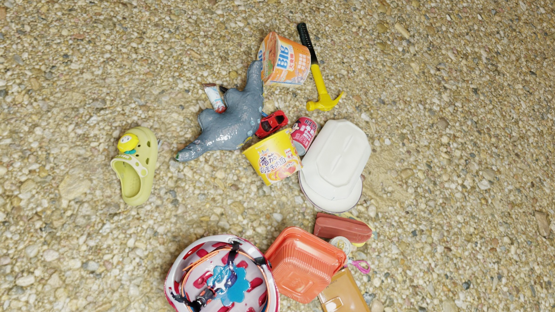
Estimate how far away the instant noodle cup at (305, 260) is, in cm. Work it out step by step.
Edges: (321, 238), (279, 292)
Actual size across the view ≈ 15.4 cm
Apparent size = √((321 − 279)² + (292 − 238)²) = 68 px
Focal length ≈ 400 px
Depth = focal length × actual size / apparent size = 400 × 15.4 / 68 = 90.6 cm
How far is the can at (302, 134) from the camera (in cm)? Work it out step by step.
Edges: (315, 122), (297, 154)
Actual size across the view ≈ 10.1 cm
Apparent size = √((315 − 297)² + (154 − 122)²) = 37 px
Depth = focal length × actual size / apparent size = 400 × 10.1 / 37 = 109.2 cm
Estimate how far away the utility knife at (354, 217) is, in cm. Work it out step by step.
Edges: (338, 213), (377, 238)
Actual size across the view ≈ 12.7 cm
Apparent size = √((377 − 338)² + (238 − 213)²) = 46 px
Depth = focal length × actual size / apparent size = 400 × 12.7 / 46 = 110.4 cm
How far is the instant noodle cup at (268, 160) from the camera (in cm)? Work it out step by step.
Edges: (242, 153), (291, 129)
Actual size across the view ≈ 13.9 cm
Apparent size = √((291 − 242)² + (153 − 129)²) = 55 px
Depth = focal length × actual size / apparent size = 400 × 13.9 / 55 = 101.1 cm
